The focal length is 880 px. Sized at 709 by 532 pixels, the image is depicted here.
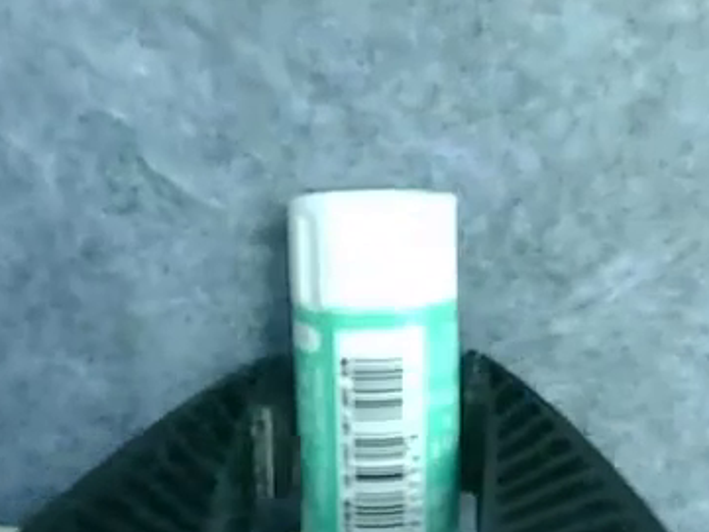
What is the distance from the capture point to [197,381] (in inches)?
4.77

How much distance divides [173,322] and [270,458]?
0.072 ft

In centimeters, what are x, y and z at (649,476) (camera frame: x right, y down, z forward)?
(4.1, 2.9, 12.5)

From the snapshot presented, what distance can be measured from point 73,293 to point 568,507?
0.067m

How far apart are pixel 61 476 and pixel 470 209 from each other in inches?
2.72

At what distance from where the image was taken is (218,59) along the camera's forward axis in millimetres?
105

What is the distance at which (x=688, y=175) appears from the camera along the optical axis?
0.357ft

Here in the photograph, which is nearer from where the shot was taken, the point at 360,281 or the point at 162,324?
the point at 360,281

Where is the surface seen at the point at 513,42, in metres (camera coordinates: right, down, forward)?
(0.019, -0.026, 0.103)

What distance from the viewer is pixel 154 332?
119 millimetres

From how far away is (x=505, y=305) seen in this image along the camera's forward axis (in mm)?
116

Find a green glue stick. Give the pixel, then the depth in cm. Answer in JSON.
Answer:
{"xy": [370, 258], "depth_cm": 9.6}

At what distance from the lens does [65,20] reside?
104mm

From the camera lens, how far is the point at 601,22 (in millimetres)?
102

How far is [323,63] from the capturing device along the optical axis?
0.104m

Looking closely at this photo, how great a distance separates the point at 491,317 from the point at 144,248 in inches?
1.81

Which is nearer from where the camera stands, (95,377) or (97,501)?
(97,501)
